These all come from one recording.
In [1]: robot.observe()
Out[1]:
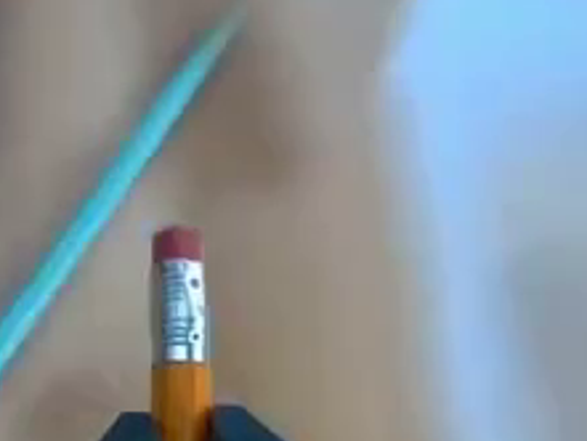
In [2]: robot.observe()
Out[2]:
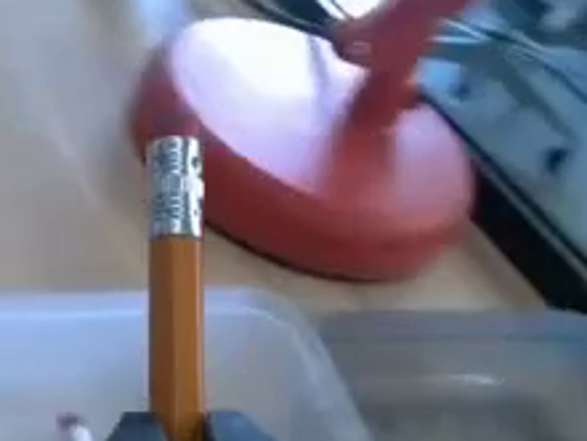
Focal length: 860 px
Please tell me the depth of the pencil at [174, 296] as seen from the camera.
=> Approx. 10.5 cm.
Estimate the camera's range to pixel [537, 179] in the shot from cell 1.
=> Approx. 26.8 cm.
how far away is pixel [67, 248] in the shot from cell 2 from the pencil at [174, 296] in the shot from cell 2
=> Approx. 19.8 cm.
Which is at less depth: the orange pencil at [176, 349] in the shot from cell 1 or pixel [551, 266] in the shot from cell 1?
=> The orange pencil at [176, 349] in the shot from cell 1.
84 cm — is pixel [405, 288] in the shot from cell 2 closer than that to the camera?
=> Yes.
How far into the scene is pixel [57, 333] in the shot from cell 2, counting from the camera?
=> Approx. 22.0 cm.
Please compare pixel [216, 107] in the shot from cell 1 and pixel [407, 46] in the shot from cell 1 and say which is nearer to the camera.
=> Pixel [216, 107] in the shot from cell 1.
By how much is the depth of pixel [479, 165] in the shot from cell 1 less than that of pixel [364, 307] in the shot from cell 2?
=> 7.8 cm.
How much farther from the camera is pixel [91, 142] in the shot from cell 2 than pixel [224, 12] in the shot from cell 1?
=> 8.3 cm.
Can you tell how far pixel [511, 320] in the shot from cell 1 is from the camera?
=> Approx. 23.8 cm.
